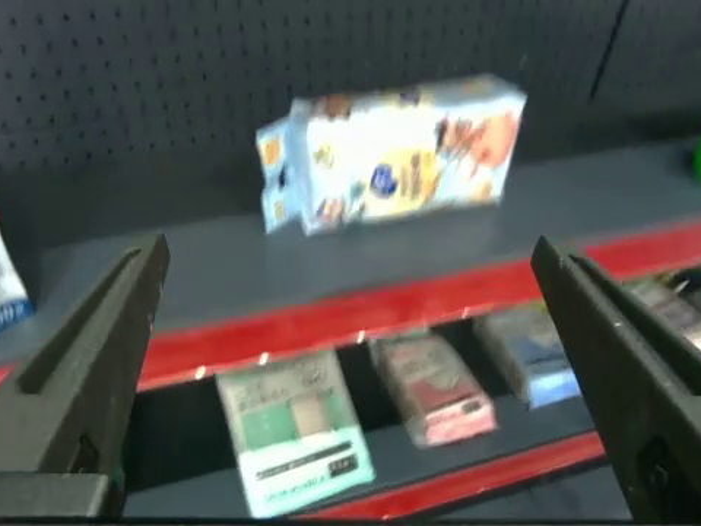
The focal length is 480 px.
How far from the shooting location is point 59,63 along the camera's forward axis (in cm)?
49.2

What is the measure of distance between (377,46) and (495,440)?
1.969 feet

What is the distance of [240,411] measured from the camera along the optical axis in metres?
0.678

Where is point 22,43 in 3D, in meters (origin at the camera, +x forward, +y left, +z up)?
(0.470, 0.338, 0.227)

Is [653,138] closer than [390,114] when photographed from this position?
No

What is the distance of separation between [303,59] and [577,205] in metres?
0.351

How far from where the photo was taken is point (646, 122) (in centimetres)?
65.5

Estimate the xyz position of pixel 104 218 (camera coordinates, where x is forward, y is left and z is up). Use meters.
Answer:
(0.477, 0.254, 0.046)

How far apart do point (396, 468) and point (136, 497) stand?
39.7 centimetres

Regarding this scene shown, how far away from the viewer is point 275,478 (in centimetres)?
63.8

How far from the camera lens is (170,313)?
1.227 feet

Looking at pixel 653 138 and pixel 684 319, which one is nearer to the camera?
pixel 653 138

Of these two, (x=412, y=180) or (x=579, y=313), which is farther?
(x=412, y=180)

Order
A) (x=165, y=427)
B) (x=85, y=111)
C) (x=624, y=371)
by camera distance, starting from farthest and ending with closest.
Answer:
(x=165, y=427), (x=85, y=111), (x=624, y=371)

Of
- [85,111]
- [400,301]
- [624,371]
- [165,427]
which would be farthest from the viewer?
[165,427]

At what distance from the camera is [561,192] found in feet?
1.676

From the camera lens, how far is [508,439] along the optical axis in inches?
29.92

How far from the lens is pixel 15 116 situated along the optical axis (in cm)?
50.6

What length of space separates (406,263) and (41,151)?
445 millimetres

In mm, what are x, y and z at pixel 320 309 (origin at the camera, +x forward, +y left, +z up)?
(387, 25, -38)

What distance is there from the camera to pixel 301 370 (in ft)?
2.334

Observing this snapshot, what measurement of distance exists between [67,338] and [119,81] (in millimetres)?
529
